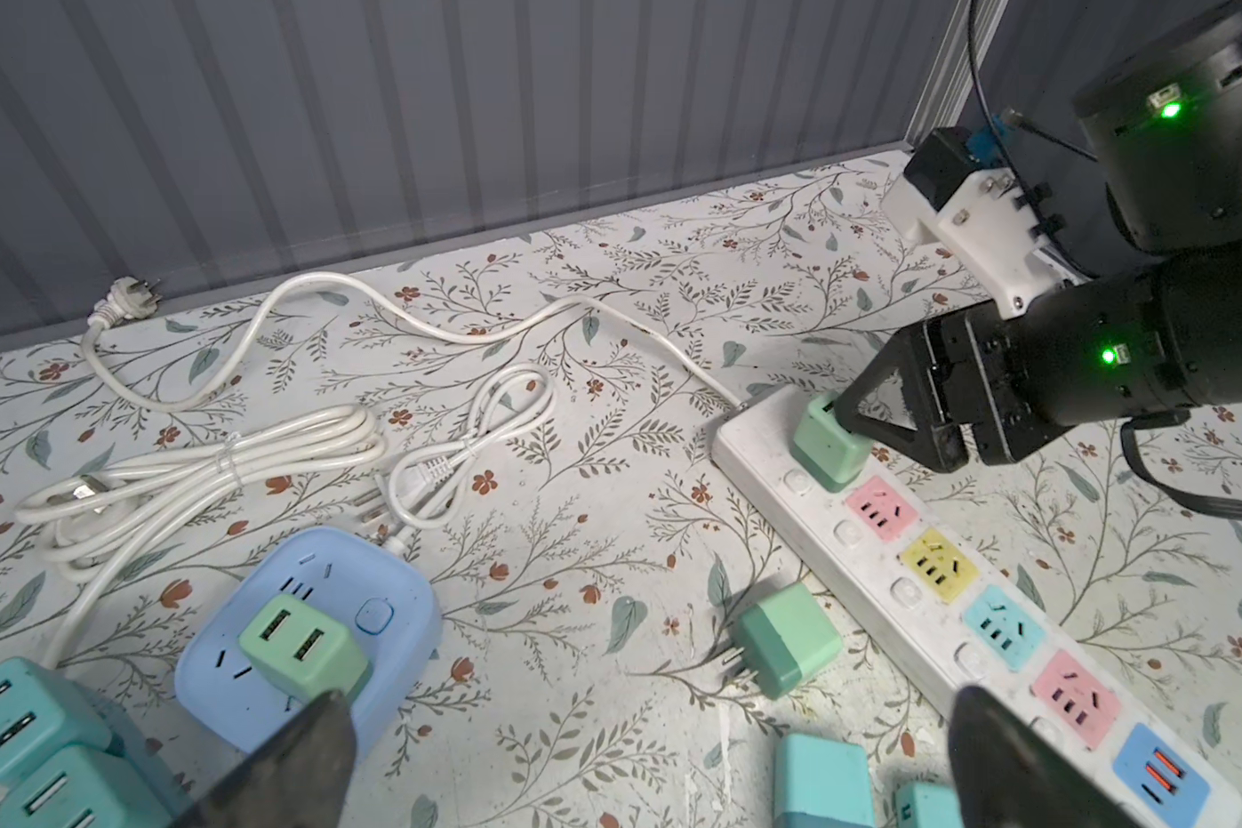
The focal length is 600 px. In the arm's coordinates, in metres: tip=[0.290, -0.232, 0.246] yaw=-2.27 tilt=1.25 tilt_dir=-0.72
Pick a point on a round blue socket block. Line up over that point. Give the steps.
Round blue socket block: pixel (405, 650)
Spot straight below the gripper: below the image
Error right in the image ≈ -0.103 m
Error up in the image ≈ 0.091 m
Image right, in the arm's axes = (cos(yaw), sin(yaw)) = (cos(-2.27), sin(-2.27)) = (-0.644, -0.765)
Image up, in the arm's axes = (-sin(yaw), cos(yaw)) = (0.765, -0.644)
Move = error right × image right + error up × image up = -0.103 × (-0.644, -0.765) + 0.091 × (0.765, -0.644) = (0.136, 0.020) m
Target = tip + move = (0.290, -0.232) + (0.136, 0.020) = (0.426, -0.212) m
Length of the move = √(0.136² + 0.020²) = 0.137 m
Lined up already (within 0.02 m)? 0.137 ≥ 0.02, so no
